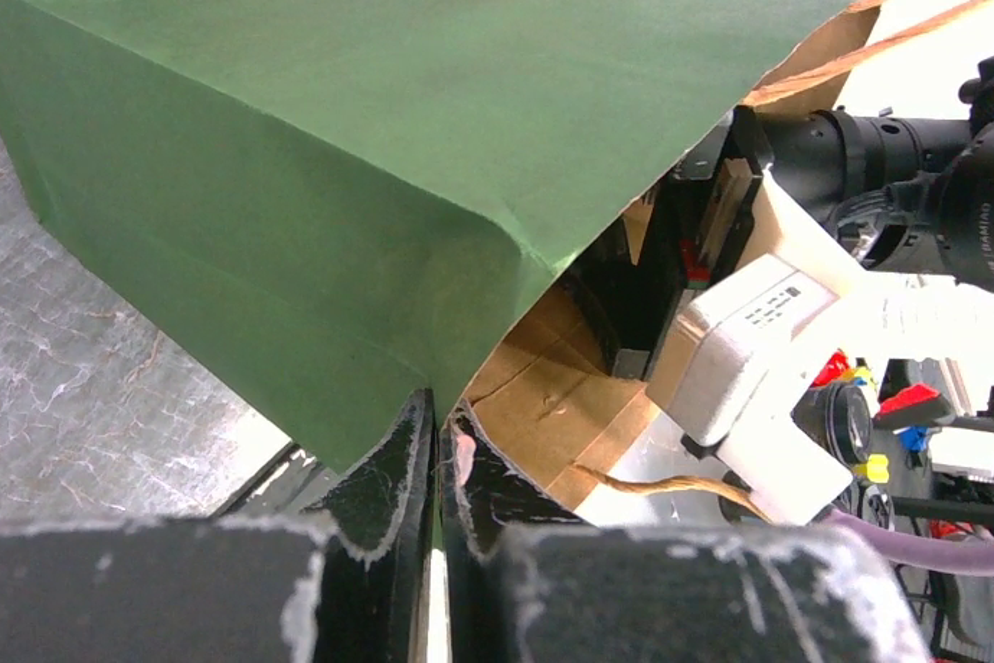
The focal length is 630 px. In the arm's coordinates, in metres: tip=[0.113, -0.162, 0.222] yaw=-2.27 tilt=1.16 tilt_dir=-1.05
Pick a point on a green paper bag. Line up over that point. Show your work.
Green paper bag: pixel (329, 154)
Spot straight below the gripper: (178, 408)
Offset right in the image ≈ -0.035 m, ignoring height (the point only appears right of the landing spot because of the viewpoint)
Offset up in the image ≈ 0.048 m
Image right, in the arm's axes = (cos(yaw), sin(yaw)) = (cos(-2.27), sin(-2.27)) = (-0.644, -0.765)
Image up, in the arm's axes = (-sin(yaw), cos(yaw)) = (0.765, -0.644)
Move = offset right * image right + offset up * image up = -0.035 * (-0.644, -0.765) + 0.048 * (0.765, -0.644) = (0.059, -0.004) m
Goal = tip + move = (0.113, -0.162) + (0.059, -0.004) = (0.172, -0.166) m
Distance to move = sqrt(0.059^2 + (-0.004)^2) = 0.059 m
Lined up before the move (within 0.02 m)? 0.059 >= 0.02, so no
